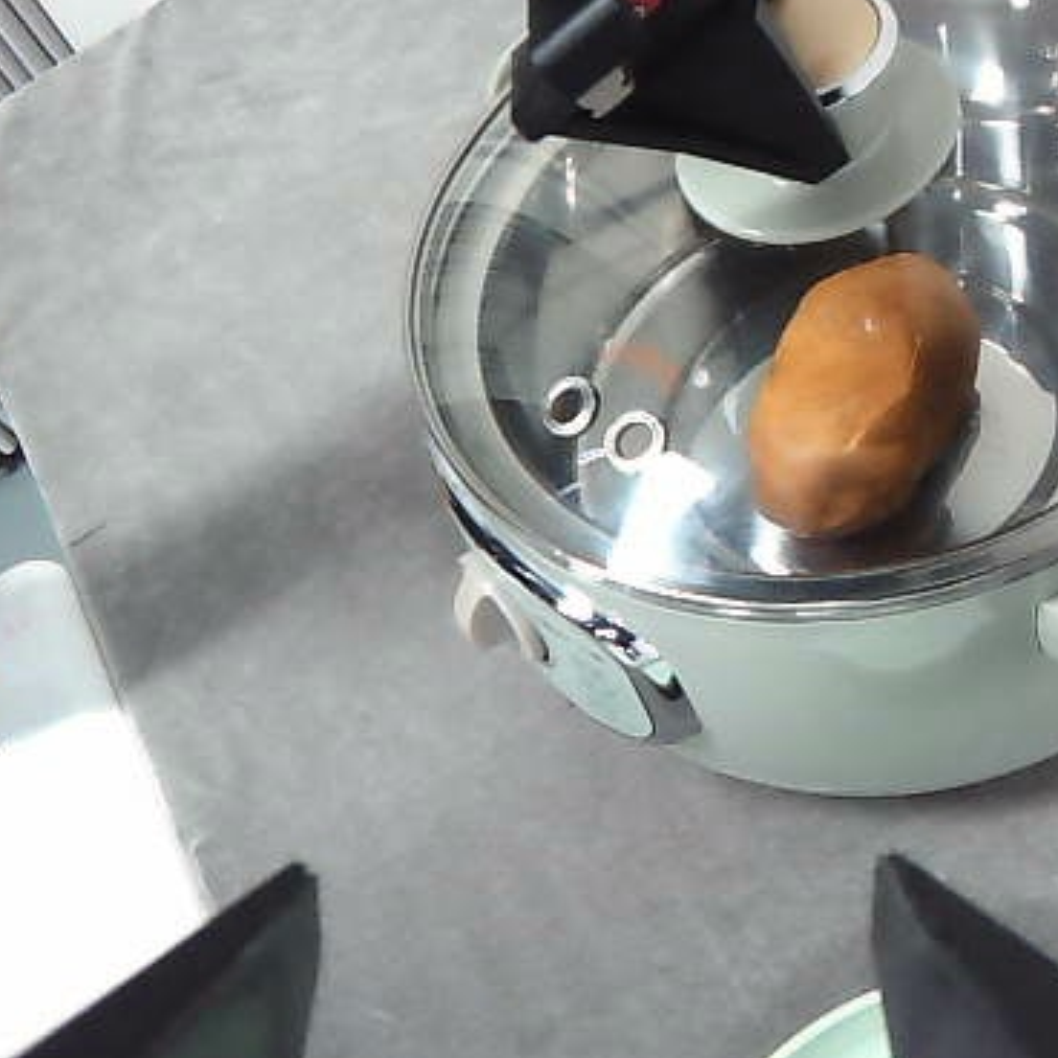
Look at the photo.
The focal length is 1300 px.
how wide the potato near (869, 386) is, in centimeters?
About 5.9 centimeters
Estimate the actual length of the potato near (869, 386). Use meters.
About 0.089 meters
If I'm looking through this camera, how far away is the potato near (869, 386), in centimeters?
About 36.4 centimeters
